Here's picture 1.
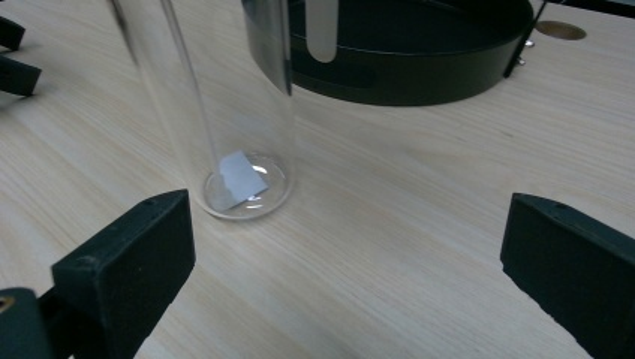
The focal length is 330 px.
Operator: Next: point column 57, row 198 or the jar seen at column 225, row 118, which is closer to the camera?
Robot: the jar seen at column 225, row 118
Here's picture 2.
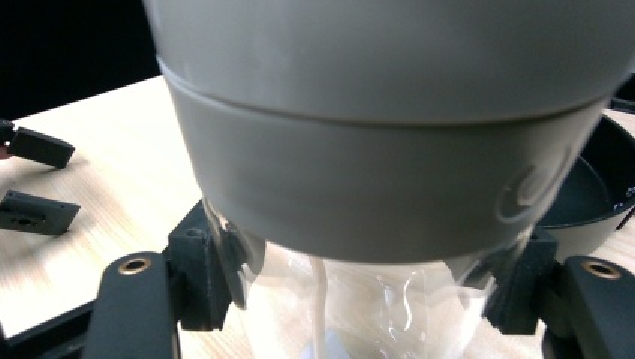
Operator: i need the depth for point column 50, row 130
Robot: 13.7 inches
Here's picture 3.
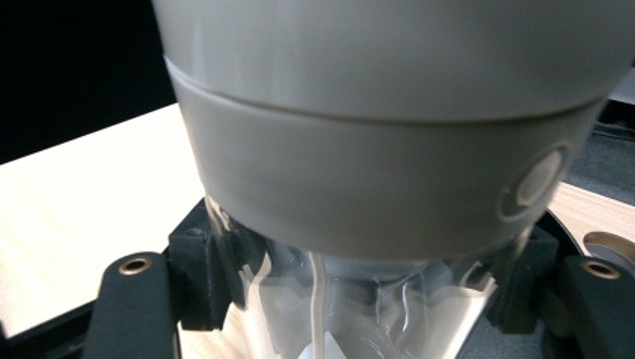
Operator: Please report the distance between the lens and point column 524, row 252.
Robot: 2.8 inches
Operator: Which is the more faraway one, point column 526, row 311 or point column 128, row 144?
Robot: point column 128, row 144
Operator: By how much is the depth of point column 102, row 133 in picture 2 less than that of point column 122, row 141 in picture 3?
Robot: 2.6 inches
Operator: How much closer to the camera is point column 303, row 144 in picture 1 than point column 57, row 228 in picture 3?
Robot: 3.0 inches
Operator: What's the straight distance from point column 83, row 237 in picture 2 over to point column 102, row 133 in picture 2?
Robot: 6.3 inches
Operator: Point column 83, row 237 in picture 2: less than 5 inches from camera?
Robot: no
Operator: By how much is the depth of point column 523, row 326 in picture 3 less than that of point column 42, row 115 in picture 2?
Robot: 11.9 inches
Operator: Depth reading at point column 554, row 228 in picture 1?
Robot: 2.8 inches
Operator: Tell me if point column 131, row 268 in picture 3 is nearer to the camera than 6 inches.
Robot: yes
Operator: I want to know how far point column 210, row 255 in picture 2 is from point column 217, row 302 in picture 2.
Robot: 0.5 inches
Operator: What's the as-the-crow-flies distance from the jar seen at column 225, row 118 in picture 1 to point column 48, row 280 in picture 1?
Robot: 4.5 inches
